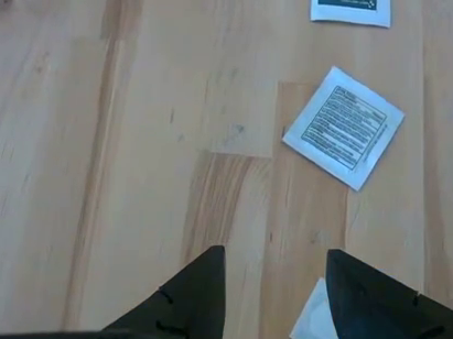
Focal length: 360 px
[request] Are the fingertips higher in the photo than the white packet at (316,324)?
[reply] Yes.
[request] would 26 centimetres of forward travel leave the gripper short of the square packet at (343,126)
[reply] No.
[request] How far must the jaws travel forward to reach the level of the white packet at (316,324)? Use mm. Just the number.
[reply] 54
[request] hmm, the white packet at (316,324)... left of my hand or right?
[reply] right
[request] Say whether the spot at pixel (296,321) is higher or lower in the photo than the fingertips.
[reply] Lower.
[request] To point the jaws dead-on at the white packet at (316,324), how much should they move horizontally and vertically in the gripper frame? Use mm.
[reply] 25 right, then 67 down
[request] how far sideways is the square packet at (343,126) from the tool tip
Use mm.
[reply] 44 right
